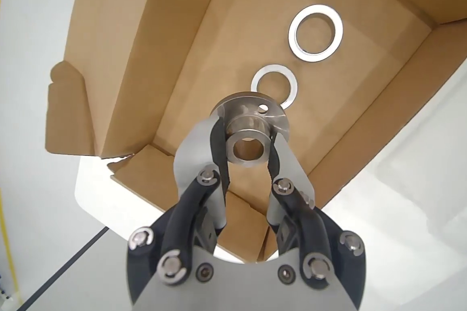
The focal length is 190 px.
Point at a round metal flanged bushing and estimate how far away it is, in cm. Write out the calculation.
Position in the image: (322, 11)
Opposite edges: (315, 4), (315, 61)
Span in pixels = 61 - 4 = 57 px
Actual span ≈ 5.1 cm
Distance from the camera = focal length · actual span / span in pixels = 190 · 5.1 / 57 = 17.0 cm
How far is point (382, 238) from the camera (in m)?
0.256
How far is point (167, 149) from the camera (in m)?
0.276
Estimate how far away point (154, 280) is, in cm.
5.6
